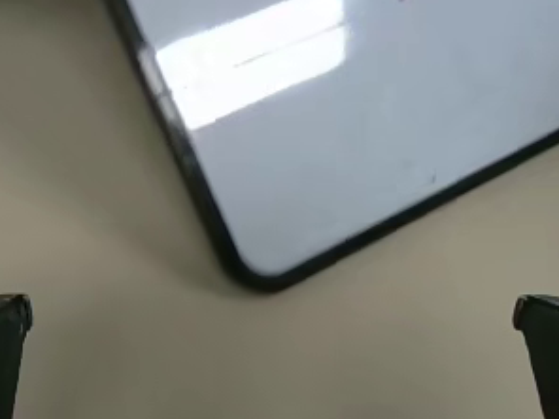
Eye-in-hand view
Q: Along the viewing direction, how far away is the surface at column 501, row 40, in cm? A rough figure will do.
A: About 23 centimetres from the camera.
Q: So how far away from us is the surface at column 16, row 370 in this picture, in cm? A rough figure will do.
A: Depth: 10 centimetres.
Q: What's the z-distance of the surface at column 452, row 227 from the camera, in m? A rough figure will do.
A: Looks like 0.22 metres.
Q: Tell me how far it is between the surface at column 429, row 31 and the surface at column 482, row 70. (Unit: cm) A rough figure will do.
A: Roughly 2 centimetres in a straight line.
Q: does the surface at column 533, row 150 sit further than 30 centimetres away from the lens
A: Nope
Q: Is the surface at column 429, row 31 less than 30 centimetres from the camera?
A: Yep
